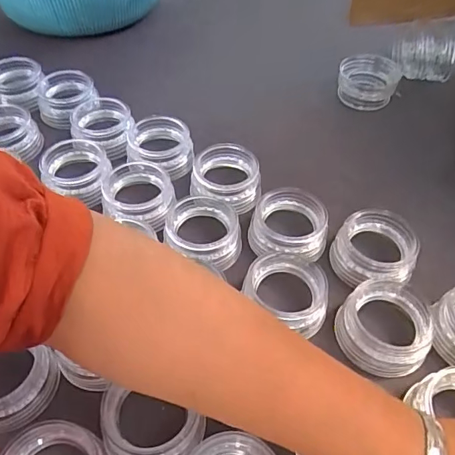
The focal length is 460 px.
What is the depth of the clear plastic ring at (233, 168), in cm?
43.3
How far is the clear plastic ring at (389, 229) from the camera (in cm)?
37.5
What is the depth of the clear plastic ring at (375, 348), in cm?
34.0
